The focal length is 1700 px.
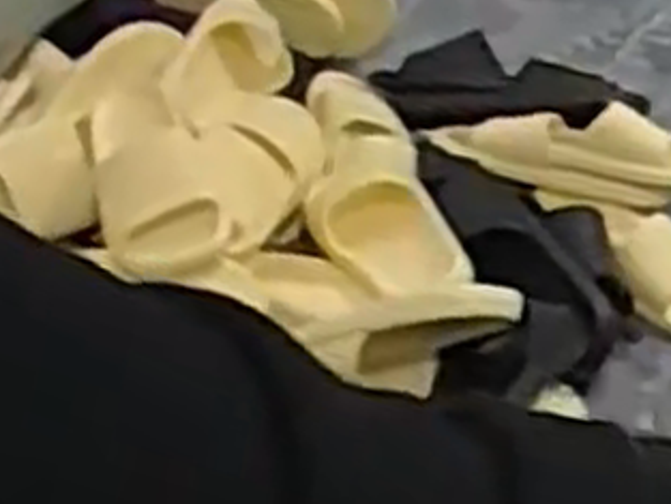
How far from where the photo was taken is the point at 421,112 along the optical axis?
1.99 metres

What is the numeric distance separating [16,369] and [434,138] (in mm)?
1721

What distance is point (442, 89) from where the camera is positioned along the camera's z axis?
200.4 centimetres

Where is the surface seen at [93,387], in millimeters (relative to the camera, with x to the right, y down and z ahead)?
(-33, 18, 243)

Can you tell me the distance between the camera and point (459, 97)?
1969mm

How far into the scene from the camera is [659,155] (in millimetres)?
1884

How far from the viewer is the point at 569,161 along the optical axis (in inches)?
75.11

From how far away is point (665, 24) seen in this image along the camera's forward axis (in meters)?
2.31

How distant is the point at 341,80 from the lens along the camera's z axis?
2022mm

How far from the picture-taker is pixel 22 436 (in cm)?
24.3

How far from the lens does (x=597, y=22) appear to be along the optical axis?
2.33 m

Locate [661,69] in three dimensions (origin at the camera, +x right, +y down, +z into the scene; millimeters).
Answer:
(434, -243, 2232)

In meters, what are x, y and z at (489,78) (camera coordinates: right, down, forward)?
(0.180, -0.204, 1.985)
